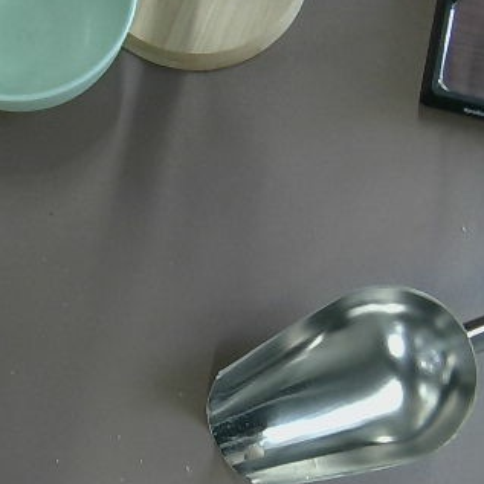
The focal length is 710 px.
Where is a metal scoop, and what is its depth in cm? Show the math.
Position in the image: (361, 387)
Edges: (383, 287), (459, 425)
Size in the image = sqrt((459 - 383)^2 + (425 - 287)^2) = 158 px
Physical size: about 8.5 cm
Depth = focal length * physical size / size in the image = 710 * 8.5 / 158 = 38.2 cm
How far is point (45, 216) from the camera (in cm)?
41.9
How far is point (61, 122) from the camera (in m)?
0.43
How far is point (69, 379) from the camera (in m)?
0.41
